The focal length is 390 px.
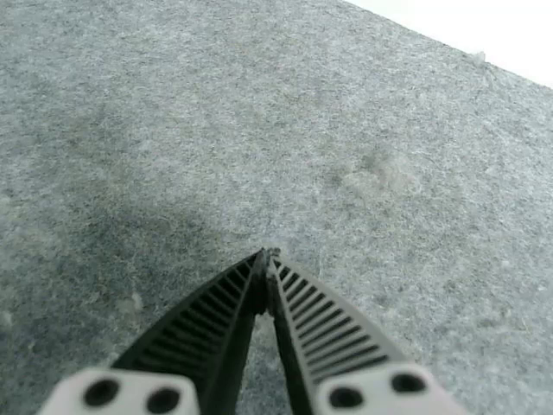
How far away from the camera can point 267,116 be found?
0.832 ft

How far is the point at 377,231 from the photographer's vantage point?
0.718 ft

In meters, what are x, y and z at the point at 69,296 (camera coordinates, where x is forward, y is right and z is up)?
(0.179, -0.095, -0.041)

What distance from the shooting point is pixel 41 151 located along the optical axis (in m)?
0.217

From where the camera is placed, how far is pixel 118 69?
0.845ft

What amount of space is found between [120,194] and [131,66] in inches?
4.01

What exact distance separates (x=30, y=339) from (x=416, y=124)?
0.252m

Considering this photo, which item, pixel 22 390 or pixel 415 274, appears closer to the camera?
pixel 22 390

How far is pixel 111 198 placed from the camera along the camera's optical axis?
208mm

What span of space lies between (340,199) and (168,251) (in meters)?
0.101

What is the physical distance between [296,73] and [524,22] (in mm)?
172

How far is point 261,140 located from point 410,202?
9.8 cm

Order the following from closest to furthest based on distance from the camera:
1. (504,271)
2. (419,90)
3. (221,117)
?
(504,271) < (221,117) < (419,90)

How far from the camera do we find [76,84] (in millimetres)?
246

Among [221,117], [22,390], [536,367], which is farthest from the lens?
[221,117]

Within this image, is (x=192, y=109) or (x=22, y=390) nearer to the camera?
(x=22, y=390)

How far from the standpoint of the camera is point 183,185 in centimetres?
21.8

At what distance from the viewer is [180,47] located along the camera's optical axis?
0.909 feet

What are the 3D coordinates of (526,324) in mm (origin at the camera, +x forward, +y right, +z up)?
(202, 129, -60)

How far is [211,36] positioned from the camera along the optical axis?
0.287 metres

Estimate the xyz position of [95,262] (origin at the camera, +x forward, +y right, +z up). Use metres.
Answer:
(0.189, -0.088, -0.026)

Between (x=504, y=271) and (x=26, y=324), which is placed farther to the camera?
(x=504, y=271)

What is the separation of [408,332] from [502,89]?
21.6 centimetres
